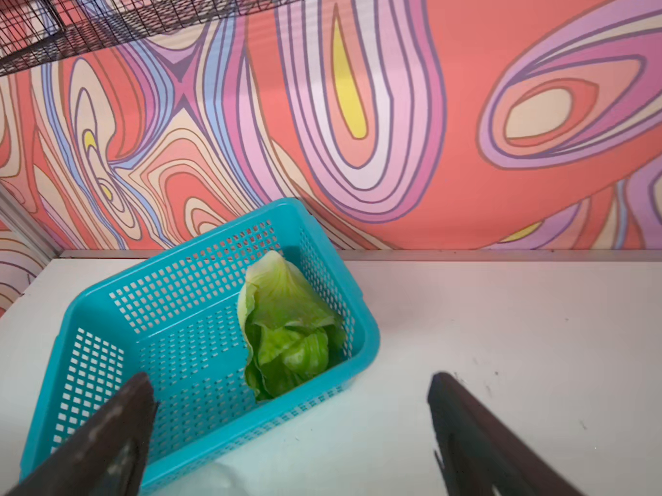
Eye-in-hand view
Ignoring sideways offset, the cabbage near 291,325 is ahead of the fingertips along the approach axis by 18 centimeters.
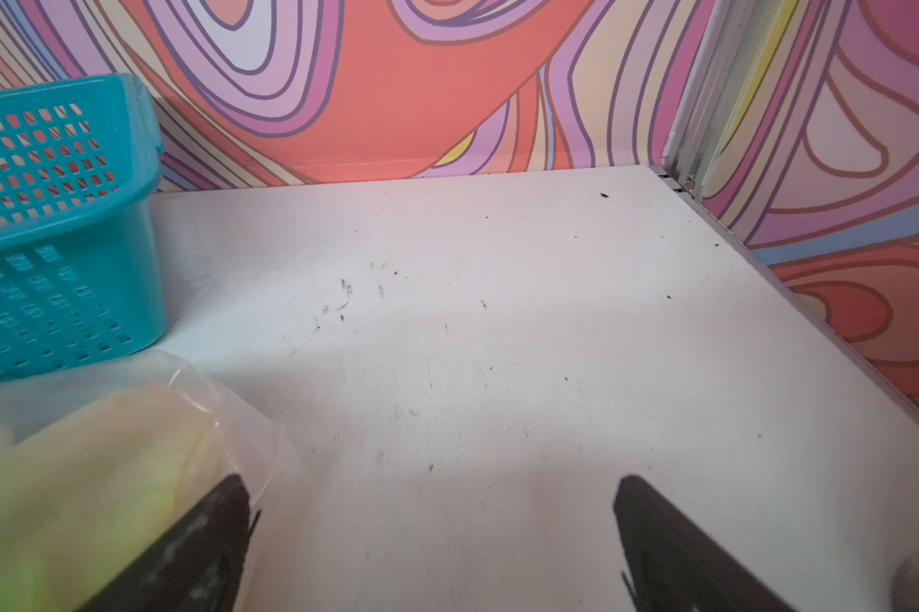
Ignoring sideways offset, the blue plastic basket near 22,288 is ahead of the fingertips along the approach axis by 10 centimeters.
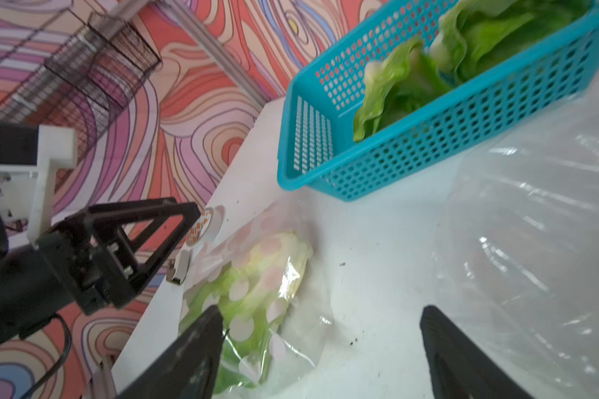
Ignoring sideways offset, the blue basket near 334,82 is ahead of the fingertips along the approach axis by 41 centimeters.
